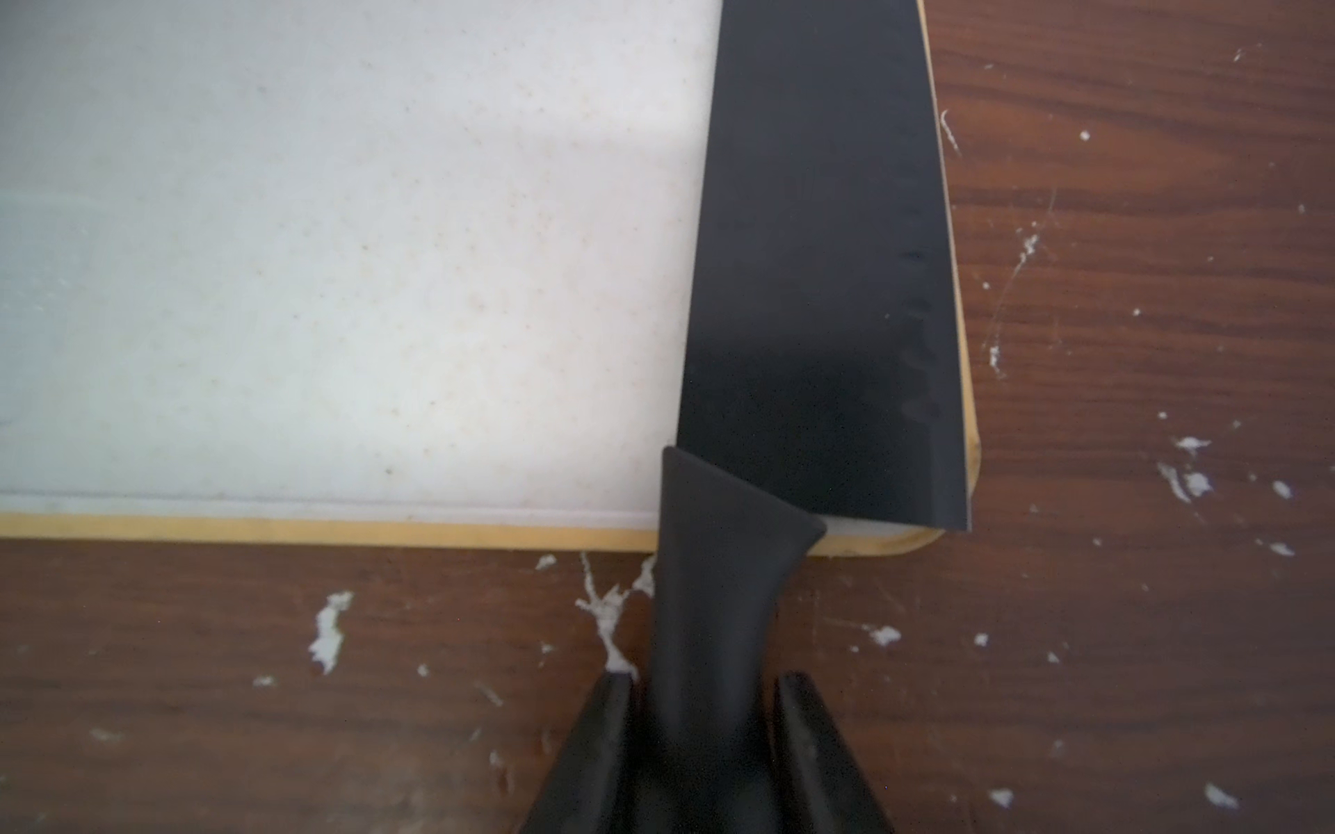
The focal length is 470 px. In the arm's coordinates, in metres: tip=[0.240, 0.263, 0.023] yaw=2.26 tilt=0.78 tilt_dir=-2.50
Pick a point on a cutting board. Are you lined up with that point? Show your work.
Cutting board: at (350, 218)
Going straight down, the gripper lands at: (685, 684)
Error right in the picture ≈ -0.088 m
Error up in the picture ≈ 0.100 m
Picture right, in the arm's axes = (cos(yaw), sin(yaw)) = (cos(2.26), sin(2.26)) = (-0.636, 0.772)
Picture up, in the arm's axes = (-sin(yaw), cos(yaw)) = (-0.772, -0.636)
Move = error right · picture right + error up · picture up = -0.088 · (-0.636, 0.772) + 0.100 · (-0.772, -0.636) = (-0.021, -0.132) m
Goal = tip + move = (0.240, 0.263) + (-0.021, -0.132) = (0.219, 0.131) m
Distance to move = √((-0.021)² + (-0.132)²) = 0.134 m
Lined up (within 0.02 m)? 0.134 ≥ 0.02, so no
